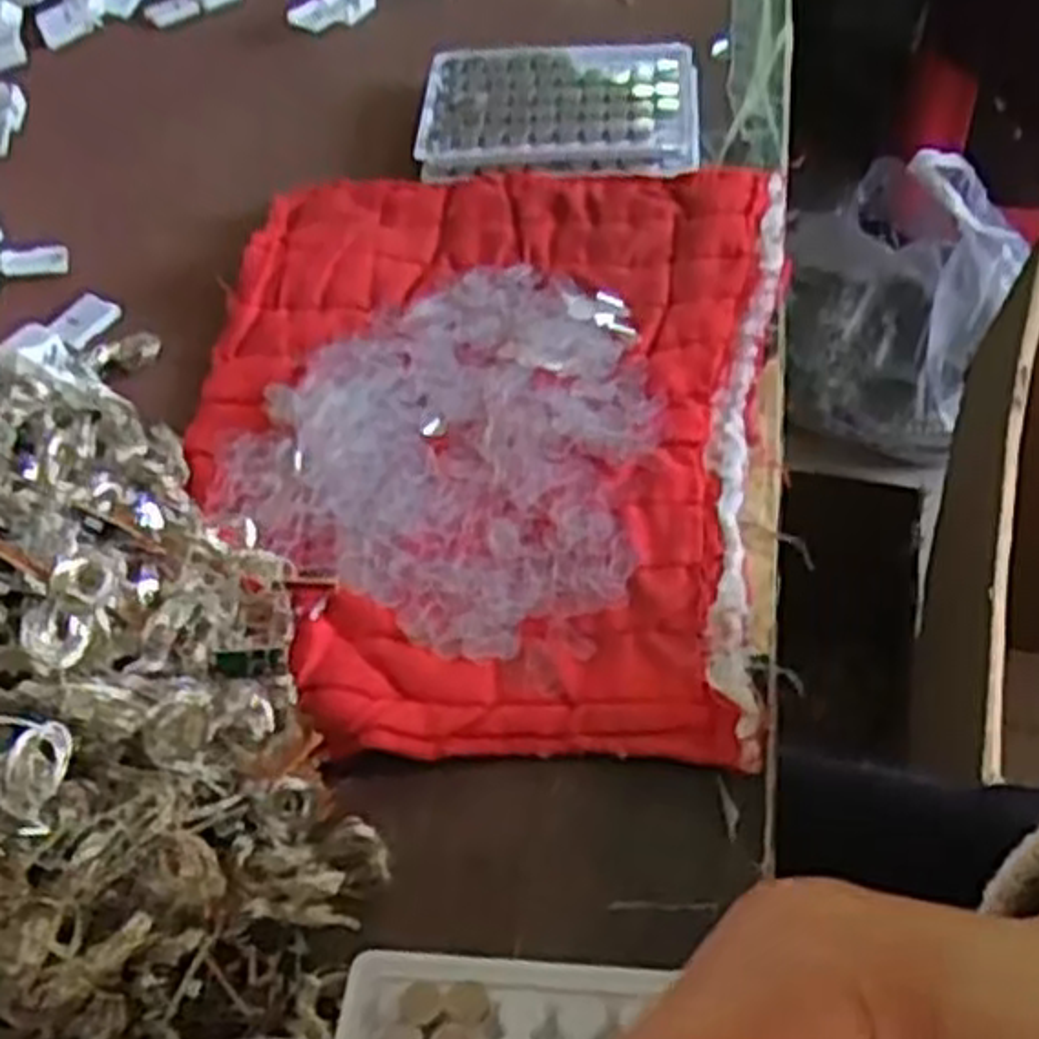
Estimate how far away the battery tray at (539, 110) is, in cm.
60.5
